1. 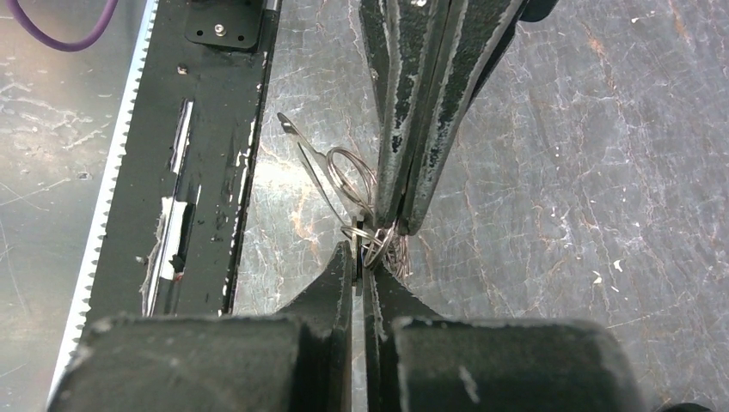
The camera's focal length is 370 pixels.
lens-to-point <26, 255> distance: 32.0 centimeters
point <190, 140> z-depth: 34.6 centimeters
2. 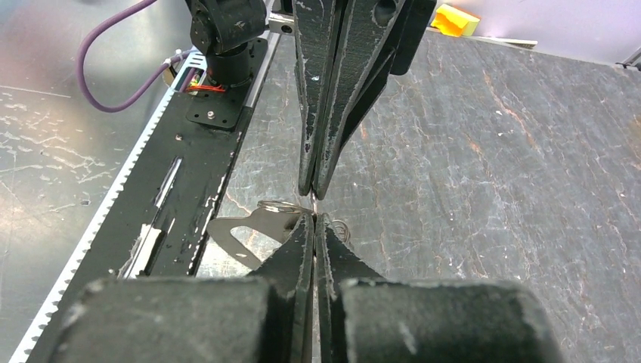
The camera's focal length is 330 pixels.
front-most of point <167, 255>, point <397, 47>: point <397, 47>
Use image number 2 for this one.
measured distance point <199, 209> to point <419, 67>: 43.1 centimeters
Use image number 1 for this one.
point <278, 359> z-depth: 3.2 centimeters
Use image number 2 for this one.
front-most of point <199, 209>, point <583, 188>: point <199, 209>
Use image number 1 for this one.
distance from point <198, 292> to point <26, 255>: 15.2 centimeters
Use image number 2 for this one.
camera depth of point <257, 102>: 49.1 centimeters
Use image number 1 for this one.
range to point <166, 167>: 33.9 centimeters
